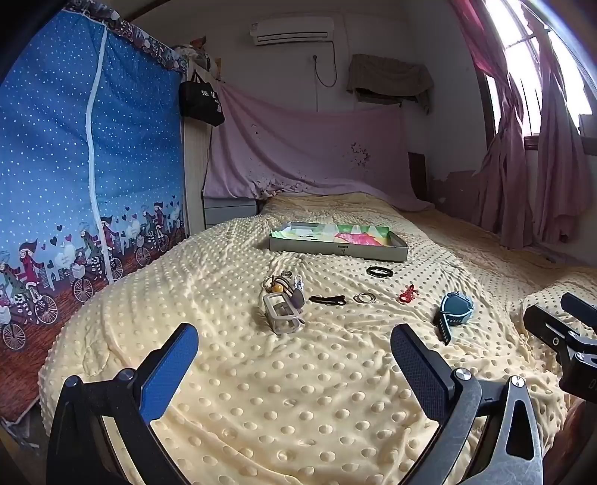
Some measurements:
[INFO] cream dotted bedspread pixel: (299, 392)
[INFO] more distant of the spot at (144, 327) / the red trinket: the red trinket
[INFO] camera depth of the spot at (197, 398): 175 millimeters
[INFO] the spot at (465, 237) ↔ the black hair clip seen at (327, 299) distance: 1056 millimeters
